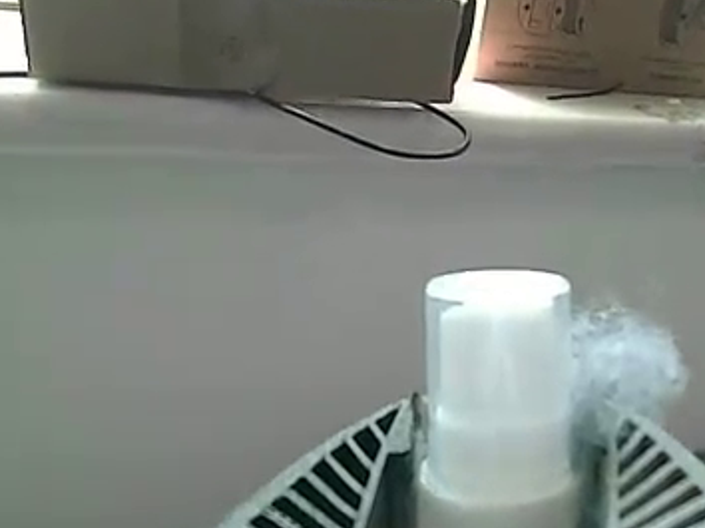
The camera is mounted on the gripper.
120 centimetres: is the white wall at (x=126, y=329) farther than that from the camera?
no
please estimate depth for the surface at (x=64, y=226)
roughly 44.3 centimetres
Report the point-to-point distance between the white wall at (x=126, y=329) and the surface at (x=192, y=459).
roughly 9.2 centimetres
